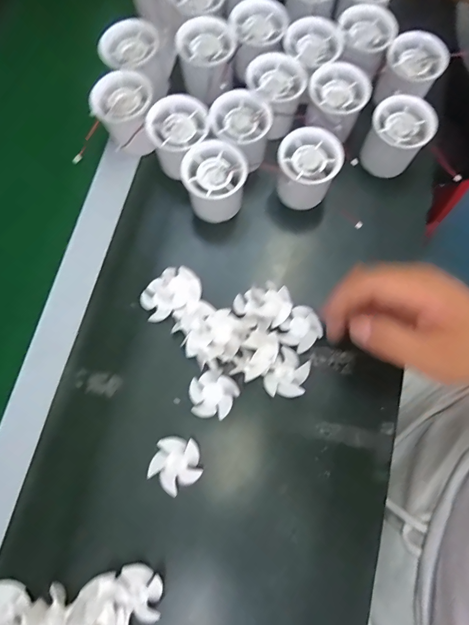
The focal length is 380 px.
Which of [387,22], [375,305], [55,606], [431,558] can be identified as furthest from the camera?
[387,22]

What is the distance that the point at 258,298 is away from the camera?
0.342 meters

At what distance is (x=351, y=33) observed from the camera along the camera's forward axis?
0.381 meters

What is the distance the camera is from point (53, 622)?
0.280 m

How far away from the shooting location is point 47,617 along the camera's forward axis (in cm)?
28.1

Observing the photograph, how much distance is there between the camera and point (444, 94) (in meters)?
0.573

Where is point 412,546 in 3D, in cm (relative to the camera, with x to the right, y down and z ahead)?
(16.4, 21.6, 33.8)

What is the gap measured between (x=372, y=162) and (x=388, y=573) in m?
0.407

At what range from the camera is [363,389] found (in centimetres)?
33.9

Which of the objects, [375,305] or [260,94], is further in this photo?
[260,94]

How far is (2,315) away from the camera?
641mm

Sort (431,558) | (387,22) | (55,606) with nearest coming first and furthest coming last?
(55,606)
(431,558)
(387,22)

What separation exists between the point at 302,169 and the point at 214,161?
82 mm

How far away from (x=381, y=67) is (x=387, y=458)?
1.240 feet

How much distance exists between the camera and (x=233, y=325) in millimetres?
333

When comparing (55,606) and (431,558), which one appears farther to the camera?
(431,558)

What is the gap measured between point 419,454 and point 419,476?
25 millimetres

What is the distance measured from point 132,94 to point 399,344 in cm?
32.6

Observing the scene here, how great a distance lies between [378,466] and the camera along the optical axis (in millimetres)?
322

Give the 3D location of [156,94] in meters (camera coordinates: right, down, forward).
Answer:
(-0.075, -0.212, 0.373)

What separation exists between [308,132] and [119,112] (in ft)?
0.582

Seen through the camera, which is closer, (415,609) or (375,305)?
(375,305)

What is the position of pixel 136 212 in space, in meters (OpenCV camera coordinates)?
(-0.099, -0.103, 0.391)
